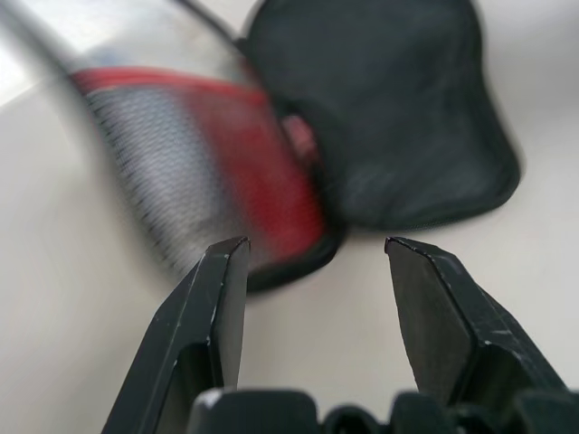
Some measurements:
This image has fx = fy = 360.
From this vantage point, how far off is the spot at pixel 477,124 (millimetres)? Just the number.
=> 211
From this vantage point, how far off is the spot at pixel 525,405 (millimetres)? Just the number.
=> 52
From this vantage point, how far off is the spot at pixel 467,302 (millimetres)? Just the number.
=> 67
From this vantage point, how far off is the spot at pixel 441,338 (millimetres)? Just the number.
=> 70
From this vantage point, how far off is the spot at pixel 450,104 (millimetres)? Just the number.
=> 220
From this vantage point, how far off is the spot at pixel 190,368 (millimetres)? Just the number.
=> 60
What's the range from the camera to the spot at pixel 443,347 (millimetres)? Just the number.
=> 69
